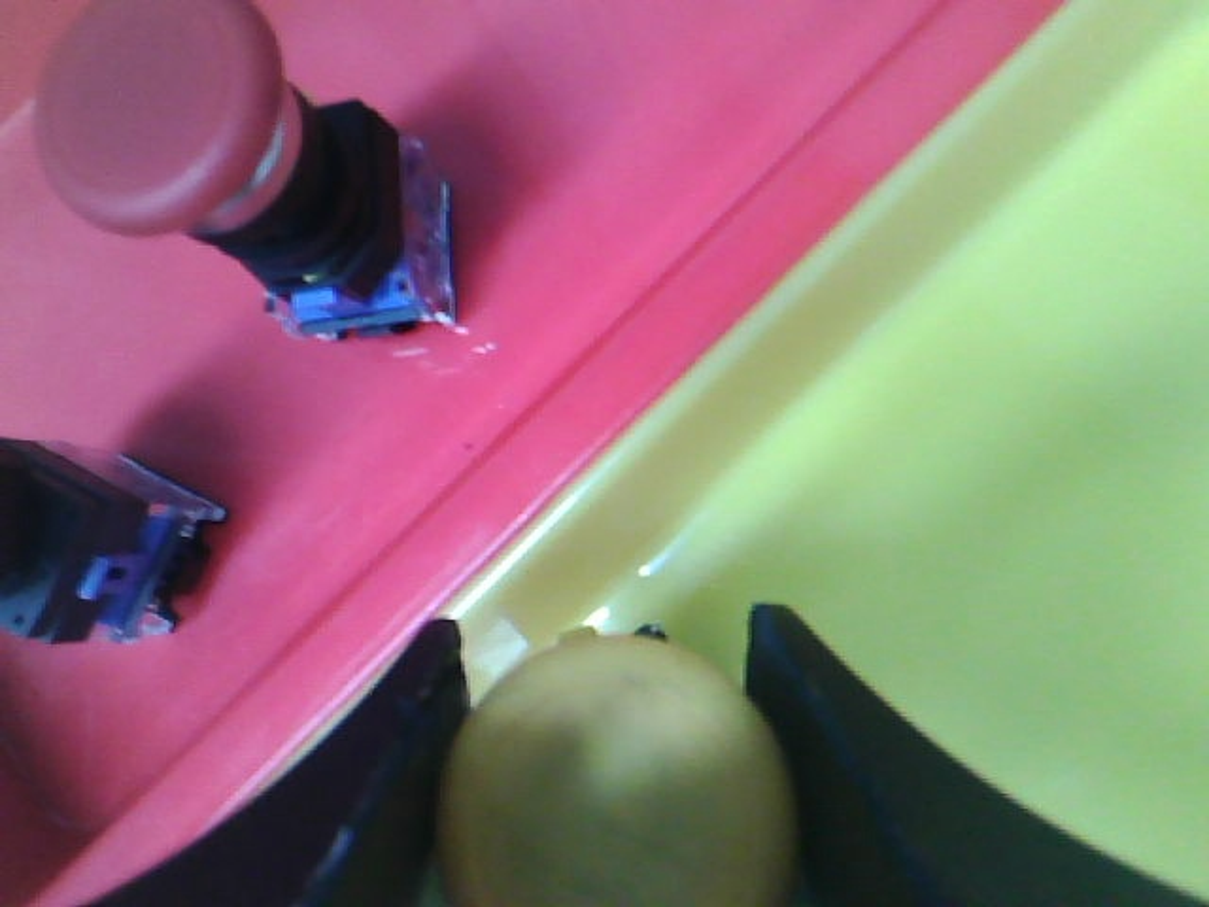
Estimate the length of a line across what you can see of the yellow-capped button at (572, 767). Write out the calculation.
True size ≈ 3.3 cm
Edges: (446, 767), (784, 767)
Size in the image = 784 - 446 = 338 px
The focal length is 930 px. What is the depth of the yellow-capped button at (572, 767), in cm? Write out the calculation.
Depth = focal length · true size / size in the image = 930 · 3.3 / 338 = 9.1 cm
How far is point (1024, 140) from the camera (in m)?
0.168
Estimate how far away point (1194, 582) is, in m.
0.164
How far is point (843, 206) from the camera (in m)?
0.155
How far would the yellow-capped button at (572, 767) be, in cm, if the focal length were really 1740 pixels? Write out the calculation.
Depth = focal length · true size / size in the image = 1740 · 3.3 / 338 = 17.0 cm
